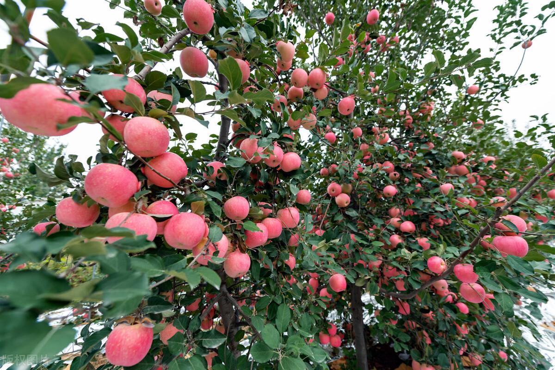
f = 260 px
Query: Please determine how far apart the pink apple seen at (111, 184) and the tree branch seen at (164, 51) are.
[A] 287 millimetres
[B] 87 millimetres
[C] 193 millimetres
[D] 129 millimetres
Result: [A] 287 millimetres
Query: I'd like the distance from the camera to the pink apple seen at (111, 184).
[A] 364 millimetres
[B] 235 millimetres
Result: [A] 364 millimetres
Query: Quick one: depth of the tree branch seen at (164, 51)?
[A] 182 millimetres
[B] 815 millimetres
[C] 300 millimetres
[D] 495 millimetres
Result: [D] 495 millimetres
Query: Is the spot at pixel (146, 78) nearer the camera than the spot at pixel (142, 130), or is it the reverse?
[A] the spot at pixel (142, 130)
[B] the spot at pixel (146, 78)
Result: [A] the spot at pixel (142, 130)
Query: Could you check which is nearer to the camera, the spot at pixel (195, 69) or the spot at pixel (101, 180)?
[A] the spot at pixel (101, 180)
[B] the spot at pixel (195, 69)
Result: [A] the spot at pixel (101, 180)
Query: How far is the spot at pixel (142, 130) located from the spot at pixel (101, 180)?
[A] 139 millimetres
[B] 331 millimetres
[C] 215 millimetres
[D] 90 millimetres
Result: [D] 90 millimetres
Query: how far away is the spot at pixel (195, 69) from the spot at pixel (146, 78)
[A] 157 millimetres
[B] 75 millimetres
[C] 109 millimetres
Result: [A] 157 millimetres
